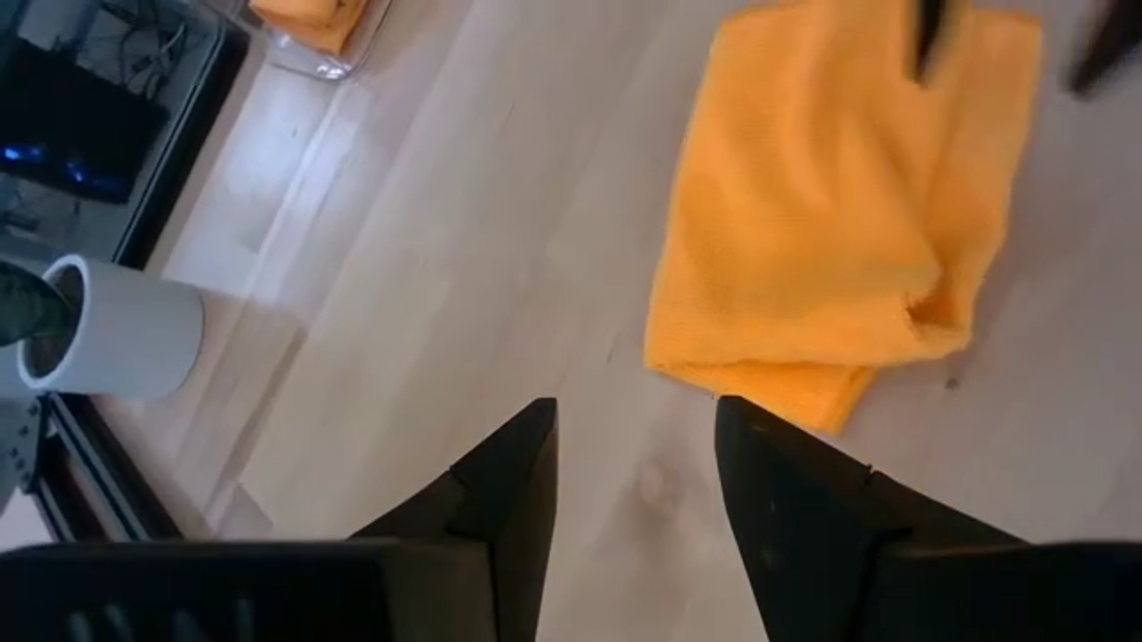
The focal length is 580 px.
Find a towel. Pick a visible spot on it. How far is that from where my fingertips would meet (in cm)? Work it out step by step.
Where the fingertips would meet: pixel (629, 428), depth ~ 11.0 cm
Towel: pixel (846, 175), depth ~ 21.7 cm
Forward = object depth - fingertip depth = 21.7 - 11.0 = 10.7 cm
Right of the fingertips ~ 9.2 cm
Down from the fingertips ~ -7.6 cm
Straight-line distance = sqrt(forward**2 + right**2 + down**2) = sqrt(10.7**2 + 9.2**2 + (-7.6)**2) = 16.0 cm
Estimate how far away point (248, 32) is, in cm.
48.9
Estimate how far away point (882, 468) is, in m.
0.207
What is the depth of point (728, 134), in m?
0.244
